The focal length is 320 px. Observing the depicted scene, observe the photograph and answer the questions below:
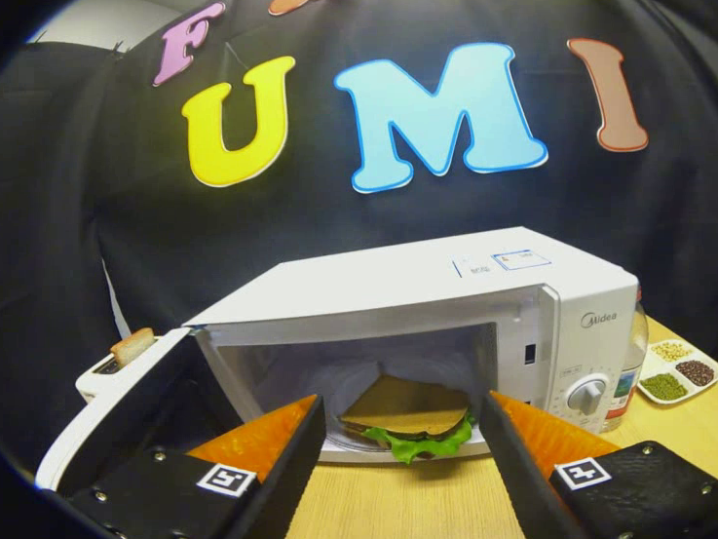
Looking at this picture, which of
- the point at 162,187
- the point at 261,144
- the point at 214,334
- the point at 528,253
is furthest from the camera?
the point at 162,187

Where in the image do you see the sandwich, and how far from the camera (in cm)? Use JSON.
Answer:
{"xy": [407, 418], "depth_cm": 29.9}

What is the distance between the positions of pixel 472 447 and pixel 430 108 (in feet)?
1.96

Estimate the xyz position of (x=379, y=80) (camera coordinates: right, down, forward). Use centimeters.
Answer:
(2.5, -41.4, 50.9)

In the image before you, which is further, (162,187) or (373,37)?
(162,187)

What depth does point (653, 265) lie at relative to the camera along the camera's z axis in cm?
45.0

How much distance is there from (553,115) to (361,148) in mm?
367

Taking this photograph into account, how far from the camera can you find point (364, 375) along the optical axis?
421 mm

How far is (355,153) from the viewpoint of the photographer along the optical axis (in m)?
0.56

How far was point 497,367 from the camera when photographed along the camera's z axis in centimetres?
23.8

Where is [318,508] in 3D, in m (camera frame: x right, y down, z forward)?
(-0.058, 0.300, 0.255)

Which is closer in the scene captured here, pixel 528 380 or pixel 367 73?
pixel 528 380

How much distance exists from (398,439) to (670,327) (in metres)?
0.70

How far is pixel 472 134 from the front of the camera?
486 millimetres

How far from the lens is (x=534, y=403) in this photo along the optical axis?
0.23m

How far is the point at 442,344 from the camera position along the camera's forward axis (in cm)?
45.4

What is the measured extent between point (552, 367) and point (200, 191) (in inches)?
29.48

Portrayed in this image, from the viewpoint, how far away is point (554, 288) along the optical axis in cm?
19.2

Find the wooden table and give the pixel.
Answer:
[412, 526]
